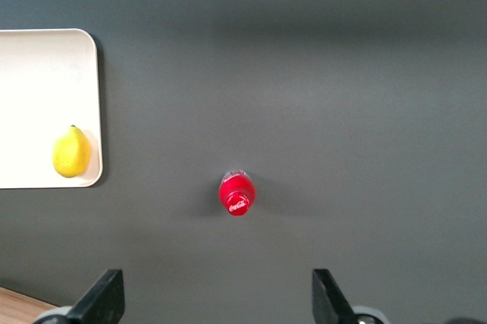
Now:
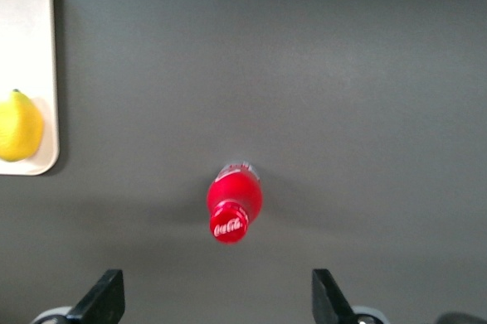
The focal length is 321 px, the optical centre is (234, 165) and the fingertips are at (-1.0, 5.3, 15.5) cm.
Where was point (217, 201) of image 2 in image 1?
[227, 194]
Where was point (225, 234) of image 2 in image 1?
[236, 210]
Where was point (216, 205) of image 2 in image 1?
[227, 195]
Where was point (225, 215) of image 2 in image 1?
[236, 200]
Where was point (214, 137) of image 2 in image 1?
[217, 152]
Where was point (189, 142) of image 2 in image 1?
[199, 157]
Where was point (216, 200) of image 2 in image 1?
[226, 194]
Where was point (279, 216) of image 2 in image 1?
[271, 212]
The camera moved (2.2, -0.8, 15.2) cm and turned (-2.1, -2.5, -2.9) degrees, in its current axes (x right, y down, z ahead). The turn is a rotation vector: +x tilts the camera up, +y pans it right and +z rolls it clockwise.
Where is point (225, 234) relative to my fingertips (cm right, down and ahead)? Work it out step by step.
In image 1: (236, 210)
Lens distortion: small
Corrected for the turn = (236, 210) rotated by (2.1, 2.5, 2.9) degrees = (248, 199)
Parallax in y = 199 − 234 = -35 px
Pixels from centre = 199 − 165 = 34 px
Depth = (focal length × move down − pixels from centre × move ahead) ÷ parallax = (321 × (-0.8) − 34 × 15.2) ÷ (-35) = (-256.8 − 516.8) ÷ (-35) = -773.6 ÷ (-35) = 22.1 cm
Right of the camera = (x − centre x) × depth ÷ focal length = (225 − 234) × 22.1 ÷ 321 = -0.6 cm
Down from the camera = (y − centre y) × depth ÷ focal length = (234 − 165) × 22.1 ÷ 321 = 4.8 cm
Offset = (right, down, depth) − fingertips = (-0.6, 4.8, 22.1) − (-1.0, 5.3, 15.5) = (0.4, -0.5, 6.6) cm
Between the fingers? no
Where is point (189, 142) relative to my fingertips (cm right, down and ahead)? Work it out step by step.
In image 1: (199, 157)
Lens distortion: small
Corrected for the turn = (199, 157) rotated by (2.1, 2.5, 2.9) degrees = (214, 144)
Parallax in x = 214 − 189 = 25 px
Pixels from centre = 214 − 234 = -20 px
Depth = (focal length × move right − pixels from centre × move ahead) ÷ parallax = (321 × 2.2 − (-20) × 15.2) ÷ 25 = (706.2 − (-304)) ÷ 25 = 1010.2 ÷ 25 = 40.4 cm
Right of the camera = (x − centre x) × depth ÷ focal length = (189 − 234) × 40.4 ÷ 321 = -5.7 cm
Down from the camera = (y − centre y) × depth ÷ focal length = (142 − 165) × 40.4 ÷ 321 = -2.9 cm
Offset = (right, down, depth) − fingertips = (-5.7, -2.9, 40.4) − (-1.0, 5.3, 15.5) = (-4.7, -8.2, 24.9) cm
Between the fingers? no
